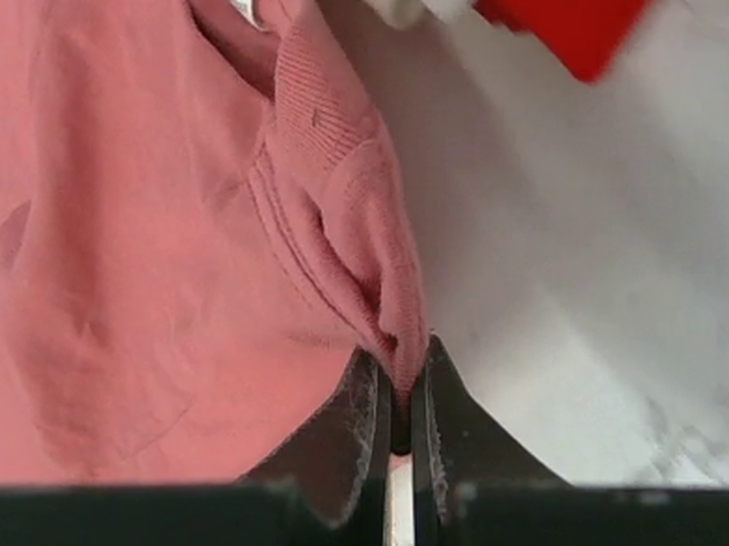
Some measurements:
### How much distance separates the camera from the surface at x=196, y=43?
Roughly 22.4 cm.

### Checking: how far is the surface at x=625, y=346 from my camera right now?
Roughly 15.8 cm.

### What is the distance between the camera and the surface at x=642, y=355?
Roughly 15.6 cm.

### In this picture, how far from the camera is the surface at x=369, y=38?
Roughly 19.4 cm.

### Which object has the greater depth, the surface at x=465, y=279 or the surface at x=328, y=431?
The surface at x=465, y=279.

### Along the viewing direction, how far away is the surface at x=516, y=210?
Roughly 17.2 cm.

